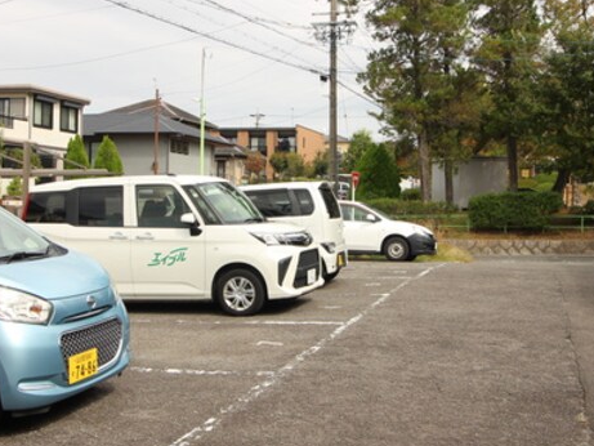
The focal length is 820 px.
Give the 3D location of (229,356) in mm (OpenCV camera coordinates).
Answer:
(-596, 1187, 7293)

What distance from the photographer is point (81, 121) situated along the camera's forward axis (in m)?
44.8

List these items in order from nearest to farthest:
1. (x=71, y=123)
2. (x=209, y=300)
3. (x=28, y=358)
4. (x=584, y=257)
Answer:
(x=28, y=358) → (x=209, y=300) → (x=584, y=257) → (x=71, y=123)

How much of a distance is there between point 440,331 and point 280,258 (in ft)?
6.93

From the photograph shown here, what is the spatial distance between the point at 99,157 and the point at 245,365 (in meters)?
32.3

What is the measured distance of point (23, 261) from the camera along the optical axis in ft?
17.6

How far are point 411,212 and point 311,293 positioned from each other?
17855 mm

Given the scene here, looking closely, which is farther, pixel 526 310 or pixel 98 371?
pixel 526 310

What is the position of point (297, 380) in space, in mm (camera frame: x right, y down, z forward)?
(0, 1216, 6309)

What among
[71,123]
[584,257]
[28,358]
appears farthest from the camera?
[71,123]

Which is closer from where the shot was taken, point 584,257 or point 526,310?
point 526,310

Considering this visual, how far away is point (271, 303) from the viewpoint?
419 inches

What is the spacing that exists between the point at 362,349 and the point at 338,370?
36.3 inches

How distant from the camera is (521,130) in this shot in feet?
92.6

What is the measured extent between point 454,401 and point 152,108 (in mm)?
60110

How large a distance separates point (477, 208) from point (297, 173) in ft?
142

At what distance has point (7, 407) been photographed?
473 centimetres

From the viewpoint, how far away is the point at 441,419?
5.26 meters

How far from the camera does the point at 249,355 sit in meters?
7.35

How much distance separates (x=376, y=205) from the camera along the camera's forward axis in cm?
3031

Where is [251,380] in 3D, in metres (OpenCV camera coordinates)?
(-0.35, 1.22, 6.32)

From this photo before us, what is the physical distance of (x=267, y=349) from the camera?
760 centimetres

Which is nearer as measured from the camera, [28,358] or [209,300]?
[28,358]
